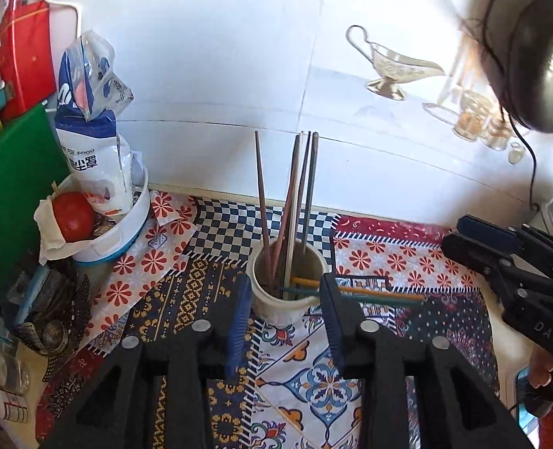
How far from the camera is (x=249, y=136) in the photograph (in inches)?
12.39

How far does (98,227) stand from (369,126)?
0.405 meters

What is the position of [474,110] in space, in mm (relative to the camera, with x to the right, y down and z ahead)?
(275, -159, 222)

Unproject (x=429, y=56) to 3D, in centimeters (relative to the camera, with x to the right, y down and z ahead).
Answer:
(17.9, -19.9, 19.1)

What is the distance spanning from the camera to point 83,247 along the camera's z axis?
9.24 inches

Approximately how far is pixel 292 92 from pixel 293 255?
200 millimetres

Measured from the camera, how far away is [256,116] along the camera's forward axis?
0.292m

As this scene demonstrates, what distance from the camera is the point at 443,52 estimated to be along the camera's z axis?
0.179 metres

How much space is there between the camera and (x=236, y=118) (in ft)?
0.969

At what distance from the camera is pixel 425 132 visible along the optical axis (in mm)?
271

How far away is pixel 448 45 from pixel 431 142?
0.482ft

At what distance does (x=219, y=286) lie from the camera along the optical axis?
338mm

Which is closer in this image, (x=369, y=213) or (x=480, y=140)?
(x=480, y=140)

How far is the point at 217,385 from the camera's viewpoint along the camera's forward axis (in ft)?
0.810

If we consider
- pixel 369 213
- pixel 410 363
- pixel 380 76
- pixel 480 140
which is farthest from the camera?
pixel 369 213

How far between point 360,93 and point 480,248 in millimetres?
225

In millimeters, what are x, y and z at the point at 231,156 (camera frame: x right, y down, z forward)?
(-66, -100, 343)

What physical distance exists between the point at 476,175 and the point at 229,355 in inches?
17.36

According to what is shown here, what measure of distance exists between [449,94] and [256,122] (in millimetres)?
265

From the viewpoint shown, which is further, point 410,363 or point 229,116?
point 229,116

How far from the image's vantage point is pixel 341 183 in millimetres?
361

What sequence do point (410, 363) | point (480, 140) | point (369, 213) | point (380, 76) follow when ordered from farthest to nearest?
point (369, 213), point (480, 140), point (380, 76), point (410, 363)

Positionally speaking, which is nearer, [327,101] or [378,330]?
[378,330]
